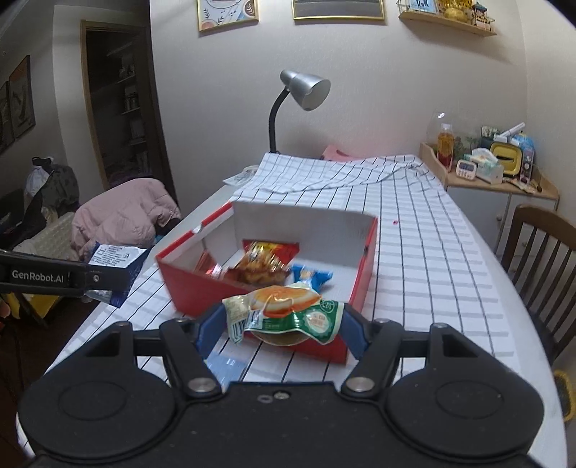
Question: Point column 451, row 116 is it farther from camera than the checked tablecloth at pixel column 432, row 252? Yes or no?
Answer: Yes

Question: quick q: point column 148, row 214 farther from cam than point column 160, row 255? Yes or no?
Answer: Yes

Question: Distance of point column 458, row 278 from the lens? Tell me briefly.
Answer: Estimated at 0.410 metres.

Question: Along the viewing direction, how far away is point column 351, row 361? Tell me briefly.
Answer: Around 0.310 metres.

Question: Point column 157, row 278 or point column 106, row 92: which one is farther away from the camera? Tell me briefly.
Answer: Looks like point column 106, row 92.

Question: Can you measure point column 451, row 116 to point column 160, row 255? Tell me briefly.
Answer: Straight line: 1.139 metres.

